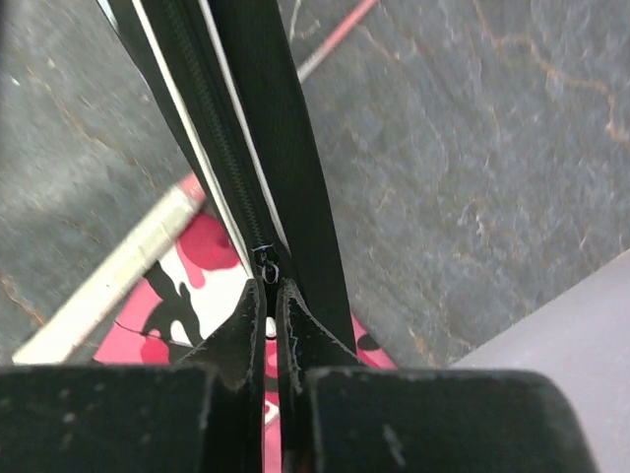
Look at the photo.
Question: The spot at x=136, y=378 nearer to the lens than the spot at x=395, y=298?
Options: Yes | No
Answer: Yes

Question: Range to the spot at x=61, y=47?
Options: 0.375 metres | 0.249 metres | 0.165 metres | 0.110 metres
Answer: 0.249 metres

Question: depth from camera for the spot at x=535, y=112
Options: 0.589 metres | 0.398 metres | 0.871 metres
Answer: 0.398 metres

Question: Which is further off, the spot at x=360, y=325 or the spot at x=629, y=310?
Options: the spot at x=629, y=310 | the spot at x=360, y=325
Answer: the spot at x=629, y=310

Question: Say the depth of the spot at x=573, y=348.
Options: 0.459 metres | 0.832 metres
Answer: 0.459 metres

Question: Next, the distance between the spot at x=61, y=47 and the spot at x=629, y=310.
Options: 1.615 metres | 0.958 metres | 0.569 metres
Answer: 0.569 metres

